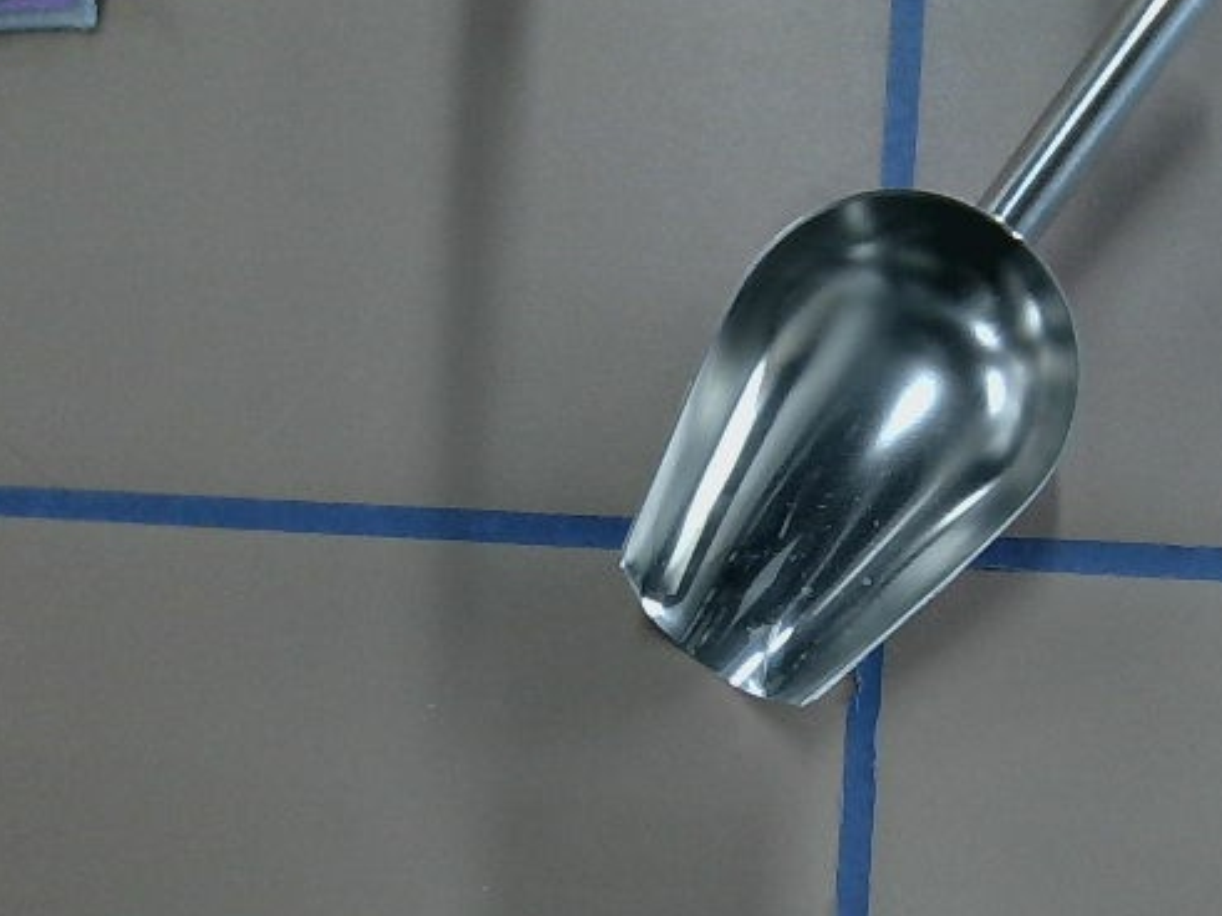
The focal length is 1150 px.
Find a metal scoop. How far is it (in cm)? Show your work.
Pixel: (877, 409)
Edges: (778, 239), (1076, 388)
Apparent size = √((1076 - 778)² + (388 - 239)²) = 333 px
Real size ≈ 8.8 cm
Distance = focal length × real size / apparent size = 1150 × 8.8 / 333 = 30.4 cm
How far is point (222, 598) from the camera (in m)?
0.363
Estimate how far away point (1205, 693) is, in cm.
33.3
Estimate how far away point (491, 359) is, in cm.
35.6
